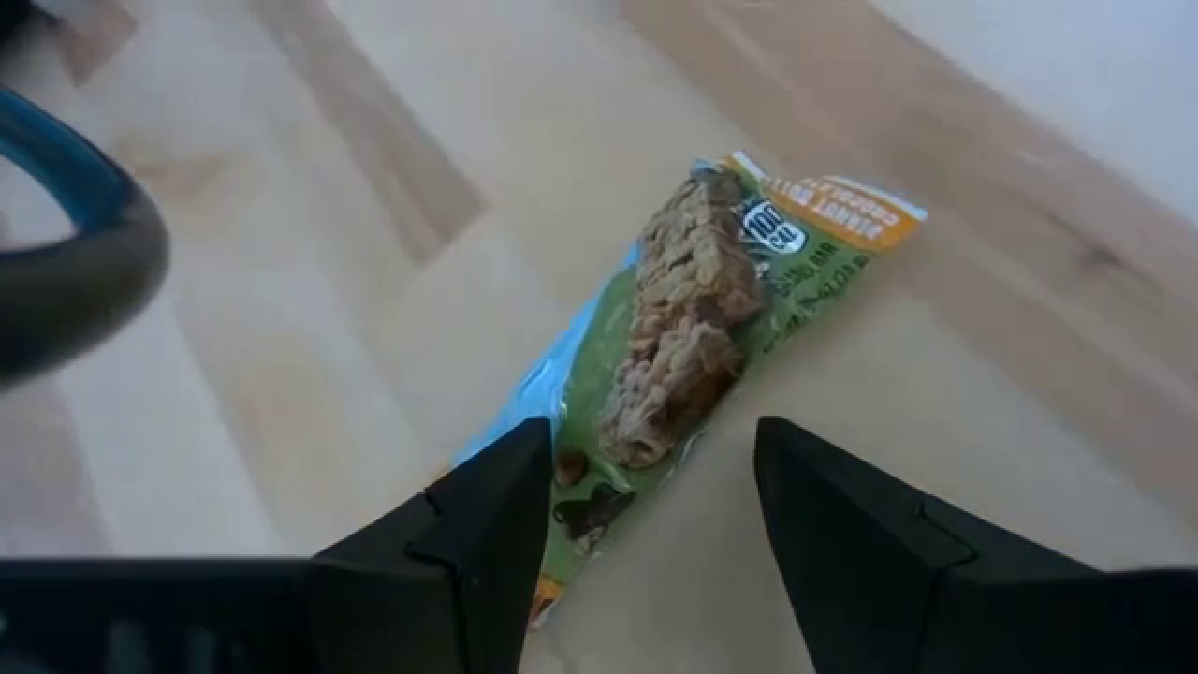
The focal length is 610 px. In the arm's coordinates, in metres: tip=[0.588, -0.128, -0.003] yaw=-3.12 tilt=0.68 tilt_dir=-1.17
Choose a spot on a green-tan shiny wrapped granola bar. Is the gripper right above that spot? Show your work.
Green-tan shiny wrapped granola bar: pixel (702, 321)
Spot straight below the gripper: (659, 449)
Gap right in the picture ≈ 0.011 m
Gap up in the picture ≈ 0.018 m
Picture right, in the arm's axes = (cos(yaw), sin(yaw)) = (cos(-3.12), sin(-3.12)) = (-1.000, -0.022)
Picture up, in the arm's axes = (-sin(yaw), cos(yaw)) = (0.022, -1.000)
Move = gap right × picture right + gap up × picture up = 0.011 × (-1.000, -0.022) + 0.018 × (0.022, -1.000) = (-0.011, -0.018) m
Goal = tip + move = (0.588, -0.128) + (-0.011, -0.018) = (0.577, -0.146) m
Distance to move = √((-0.011)² + (-0.018)²) = 0.021 m
Lined up (within 0.02 m)? 0.021 ≥ 0.02, so no
